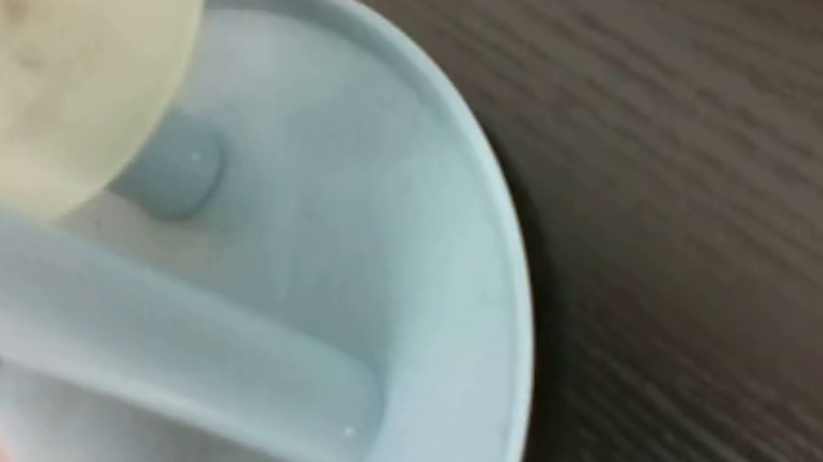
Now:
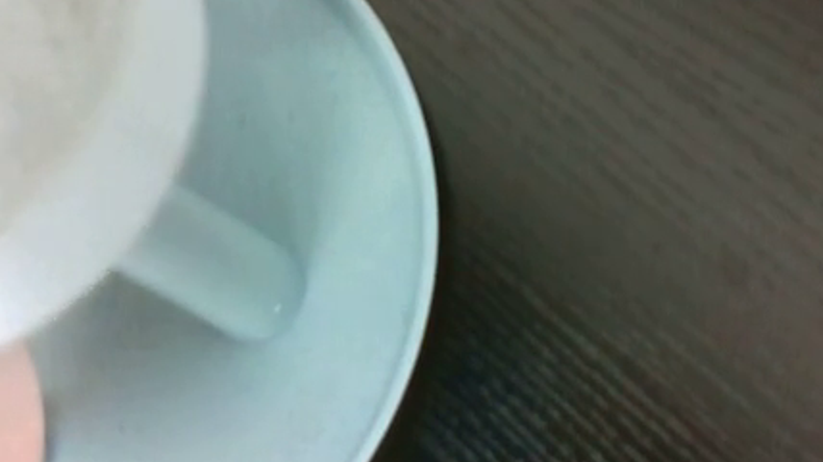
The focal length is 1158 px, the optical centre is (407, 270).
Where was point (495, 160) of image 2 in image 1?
[602, 234]
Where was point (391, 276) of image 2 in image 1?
[483, 384]
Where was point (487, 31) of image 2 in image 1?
[584, 83]
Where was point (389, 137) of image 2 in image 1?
[473, 218]
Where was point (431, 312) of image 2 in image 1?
[536, 426]
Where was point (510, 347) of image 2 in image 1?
out of view
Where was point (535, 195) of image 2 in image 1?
[655, 272]
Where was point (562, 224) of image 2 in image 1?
[691, 305]
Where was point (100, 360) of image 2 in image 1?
out of view
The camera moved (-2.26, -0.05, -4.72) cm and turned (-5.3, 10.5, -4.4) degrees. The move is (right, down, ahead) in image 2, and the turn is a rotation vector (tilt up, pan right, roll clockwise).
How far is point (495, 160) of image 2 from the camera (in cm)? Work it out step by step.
Same point in image 1: (602, 234)
Lens distortion: small
With the camera's turn undone = (602, 234) rotated by (5.3, -10.5, 4.4) degrees = (395, 134)
Disparity in x = 395 − 495 = -100 px
Pixels from centre = 395 − 407 = -12 px
Depth = (focal length × move right − pixels from centre × move ahead) ÷ disparity = (1158 × (-2.26) − (-12) × (-4.72)) ÷ (-100) = (-2617.08 − 56.64) ÷ (-100) = -2673.72 ÷ (-100) = 26.7 cm
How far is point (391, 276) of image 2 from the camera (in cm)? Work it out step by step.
Same point in image 1: (483, 384)
Lens distortion: small
With the camera's turn undone = (483, 384) rotated by (5.3, -10.5, 4.4) degrees = (265, 274)
Disparity in x = 265 − 391 = -126 px
Pixels from centre = 265 − 407 = -142 px
Depth = (focal length × move right − pixels from centre × move ahead) ÷ disparity = (1158 × (-2.26) − (-142) × (-4.72)) ÷ (-126) = (-2617.08 − 670.24) ÷ (-126) = -3287.32 ÷ (-126) = 26.1 cm
